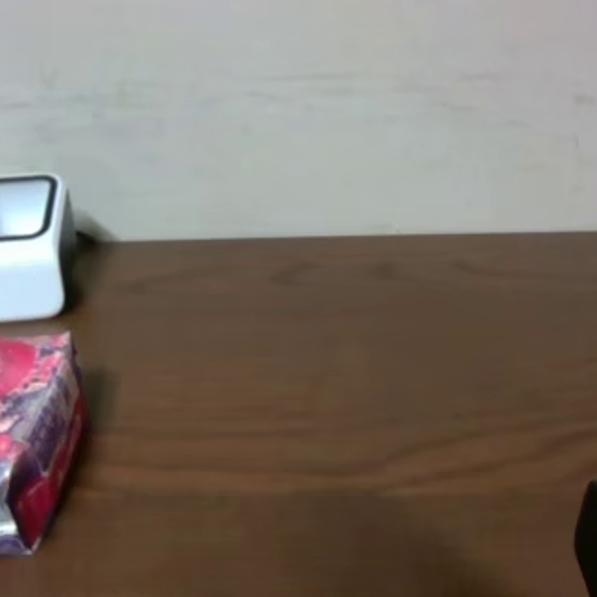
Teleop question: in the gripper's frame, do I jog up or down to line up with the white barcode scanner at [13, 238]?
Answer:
Down.
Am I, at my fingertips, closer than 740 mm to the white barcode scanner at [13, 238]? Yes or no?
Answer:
Yes.
